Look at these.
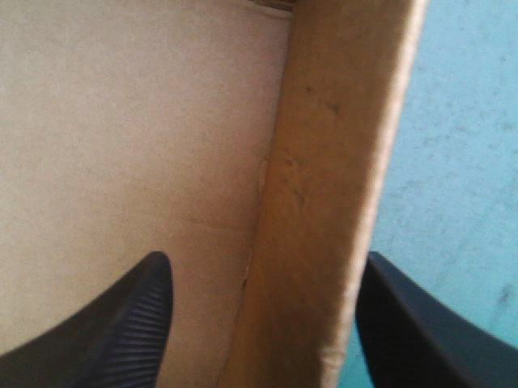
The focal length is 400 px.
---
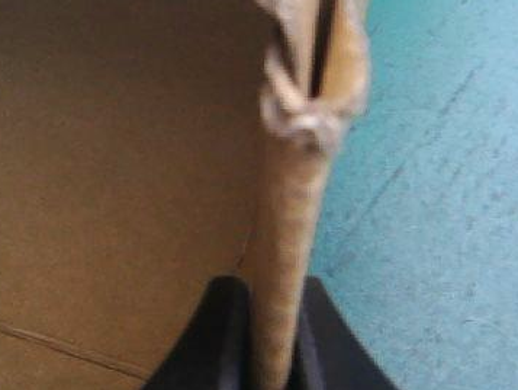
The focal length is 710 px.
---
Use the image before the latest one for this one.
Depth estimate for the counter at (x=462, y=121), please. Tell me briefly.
The counter at (x=462, y=121) is at a depth of 6.9 inches.

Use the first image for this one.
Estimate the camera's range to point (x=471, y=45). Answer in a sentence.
The estimated depth of point (x=471, y=45) from the camera is 6.8 inches.

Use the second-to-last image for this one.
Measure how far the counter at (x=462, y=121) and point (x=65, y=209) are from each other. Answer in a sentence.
Between the counter at (x=462, y=121) and point (x=65, y=209), the distance is 6.9 inches.

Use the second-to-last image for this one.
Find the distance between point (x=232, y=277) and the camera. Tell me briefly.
Point (x=232, y=277) has a depth from the camera of 6.9 inches.

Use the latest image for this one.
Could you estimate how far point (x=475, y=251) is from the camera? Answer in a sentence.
The estimated depth of point (x=475, y=251) from the camera is 10.4 inches.

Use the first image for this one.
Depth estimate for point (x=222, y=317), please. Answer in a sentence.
Relative to the camera, point (x=222, y=317) sits at a depth of 7.0 inches.

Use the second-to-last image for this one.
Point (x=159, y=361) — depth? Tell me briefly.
The camera sees point (x=159, y=361) at a depth of 4.3 inches.

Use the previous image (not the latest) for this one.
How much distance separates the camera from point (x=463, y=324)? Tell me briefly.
Measured from the camera, point (x=463, y=324) is 3.2 inches away.

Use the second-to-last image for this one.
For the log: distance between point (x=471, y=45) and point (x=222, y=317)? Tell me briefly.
Point (x=471, y=45) and point (x=222, y=317) sit about 6.3 inches from each other.

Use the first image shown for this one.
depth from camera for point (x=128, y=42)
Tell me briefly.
By my estimate, point (x=128, y=42) is 6.4 inches from the camera.

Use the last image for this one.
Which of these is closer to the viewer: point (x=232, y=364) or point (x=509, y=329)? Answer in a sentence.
Comparing point (x=232, y=364) with point (x=509, y=329), the nearer to the camera is point (x=232, y=364).

